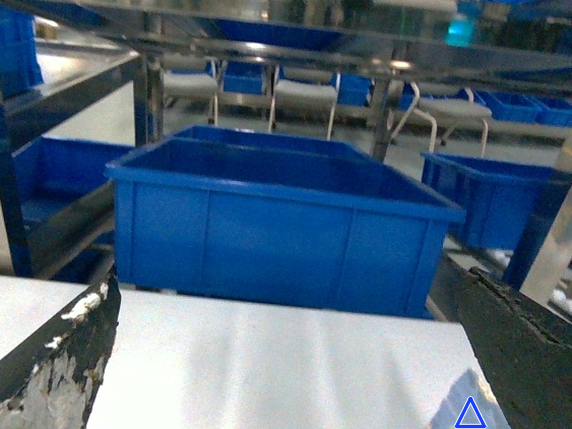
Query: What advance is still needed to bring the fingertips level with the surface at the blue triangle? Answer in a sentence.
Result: Along the tool axis, the surface at the blue triangle sits beyond the tool tip by 5.6 cm.
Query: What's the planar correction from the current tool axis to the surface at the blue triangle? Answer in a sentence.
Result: Aiming the tool tip at the surface at the blue triangle without moving forward requires 11.0 cm to the right and 14.9 cm down.
